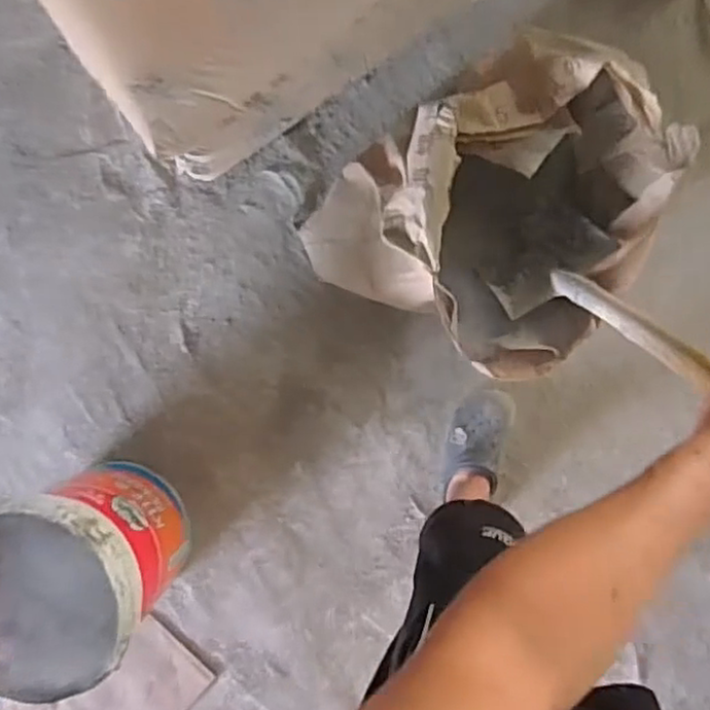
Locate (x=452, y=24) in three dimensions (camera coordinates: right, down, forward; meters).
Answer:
(0.164, -0.559, 1.189)

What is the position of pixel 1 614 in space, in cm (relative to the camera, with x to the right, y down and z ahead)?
(-52.2, 38.4, 103.4)

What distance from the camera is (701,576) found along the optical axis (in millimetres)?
1278

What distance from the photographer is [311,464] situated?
1.340 metres

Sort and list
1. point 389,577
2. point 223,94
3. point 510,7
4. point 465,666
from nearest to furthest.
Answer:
point 465,666
point 223,94
point 510,7
point 389,577

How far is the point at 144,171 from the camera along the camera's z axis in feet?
4.314

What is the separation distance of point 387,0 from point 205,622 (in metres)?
1.134

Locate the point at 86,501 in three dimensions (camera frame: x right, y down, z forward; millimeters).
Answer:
(-430, 235, 1125)

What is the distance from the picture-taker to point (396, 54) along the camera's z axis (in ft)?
3.948

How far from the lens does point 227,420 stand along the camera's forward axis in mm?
1339

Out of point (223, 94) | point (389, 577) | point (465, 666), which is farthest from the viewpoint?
point (389, 577)

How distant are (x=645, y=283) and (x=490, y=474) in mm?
474

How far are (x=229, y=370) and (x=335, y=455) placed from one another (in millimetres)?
258

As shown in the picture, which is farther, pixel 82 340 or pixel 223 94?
pixel 82 340

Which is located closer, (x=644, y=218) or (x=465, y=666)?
(x=465, y=666)

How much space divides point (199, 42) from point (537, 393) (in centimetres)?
78.4

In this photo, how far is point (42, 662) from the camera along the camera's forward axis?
3.363ft

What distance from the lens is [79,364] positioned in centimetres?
136.3

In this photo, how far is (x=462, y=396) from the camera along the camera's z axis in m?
1.278

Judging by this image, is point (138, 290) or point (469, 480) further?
point (138, 290)

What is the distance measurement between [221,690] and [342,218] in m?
0.947

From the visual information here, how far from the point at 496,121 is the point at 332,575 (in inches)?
34.14

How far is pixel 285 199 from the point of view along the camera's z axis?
1.293 meters
